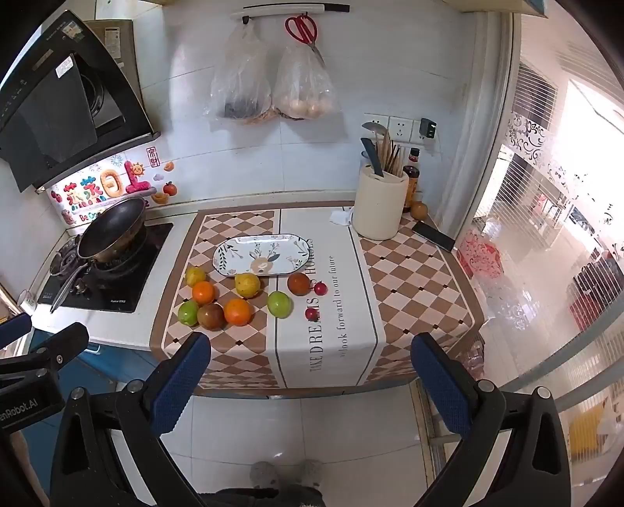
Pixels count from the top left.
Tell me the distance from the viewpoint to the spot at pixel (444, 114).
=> The camera is separated from the spot at pixel (444, 114) by 62.7 centimetres.
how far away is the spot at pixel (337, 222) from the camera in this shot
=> The spot at pixel (337, 222) is at a depth of 78.9 centimetres.
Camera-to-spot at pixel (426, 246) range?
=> The camera is separated from the spot at pixel (426, 246) by 72.2 centimetres.
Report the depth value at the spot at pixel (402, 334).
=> The range from the camera to the spot at pixel (402, 334) is 51.7 centimetres.
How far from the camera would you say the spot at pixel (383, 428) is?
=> The spot at pixel (383, 428) sits 97.6 centimetres from the camera.
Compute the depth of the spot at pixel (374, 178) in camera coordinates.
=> From the viewpoint of this photo, the spot at pixel (374, 178) is 61.3 centimetres away.
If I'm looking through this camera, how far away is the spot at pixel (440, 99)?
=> The spot at pixel (440, 99) has a depth from the camera of 58.7 centimetres.
